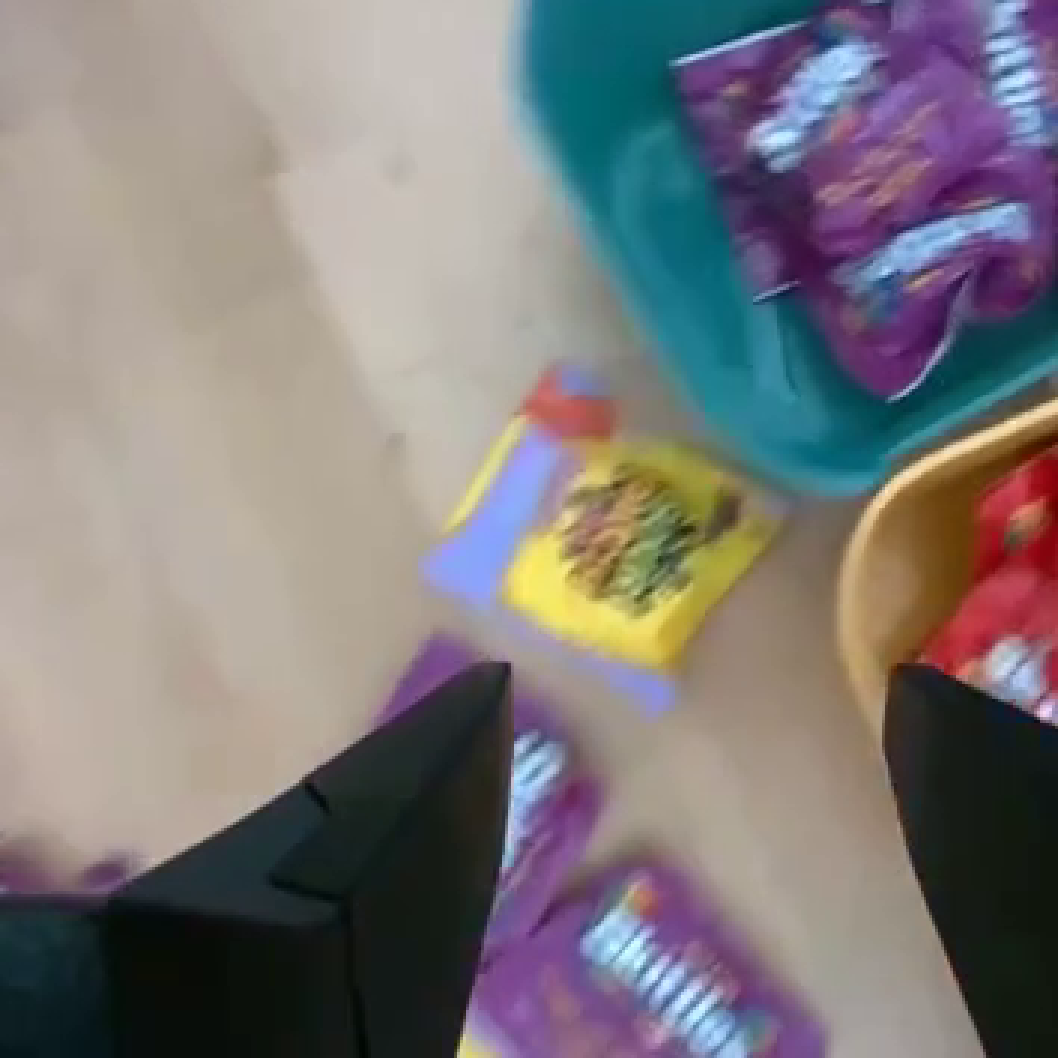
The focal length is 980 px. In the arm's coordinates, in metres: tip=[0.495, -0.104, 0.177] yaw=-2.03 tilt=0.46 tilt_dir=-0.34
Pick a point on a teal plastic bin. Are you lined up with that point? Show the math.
Teal plastic bin: at (814, 419)
Where the gripper would land: (683, 646)
Error right in the picture: about 0.039 m
Error up in the picture: about 0.066 m
Picture right, in the arm's axes = (cos(yaw), sin(yaw)) = (cos(-2.03), sin(-2.03)) = (-0.443, -0.896)
Picture up, in the arm's axes = (-sin(yaw), cos(yaw)) = (0.896, -0.443)
Move = error right * picture right + error up * picture up = 0.039 * (-0.443, -0.896) + 0.066 * (0.896, -0.443) = (0.042, -0.064) m
Target = tip + move = (0.495, -0.104) + (0.042, -0.064) = (0.537, -0.168) m
Distance to move = sqrt(0.042^2 + (-0.064)^2) = 0.077 m
Lined up (within 0.02 m)? 0.077 >= 0.02, so no
